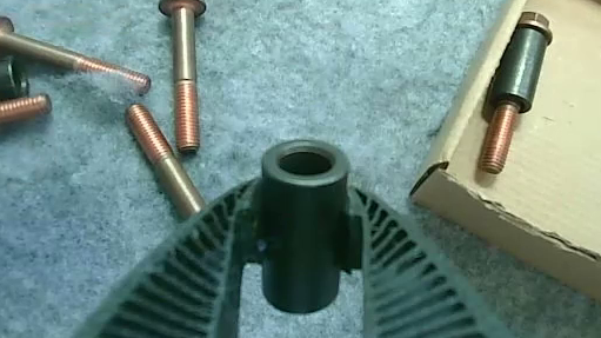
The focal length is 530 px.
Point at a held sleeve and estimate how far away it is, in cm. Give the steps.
Position in the image: (300, 267)
Opposite edges: (257, 231), (348, 222)
Apparent size = √((348 - 257)² + (231 - 222)²) = 91 px
True size ≈ 2.0 cm
Depth = focal length · true size / apparent size = 530 · 2.0 / 91 = 11.6 cm
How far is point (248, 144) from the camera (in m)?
0.222
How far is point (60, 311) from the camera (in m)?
0.193
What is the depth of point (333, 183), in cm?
11.1
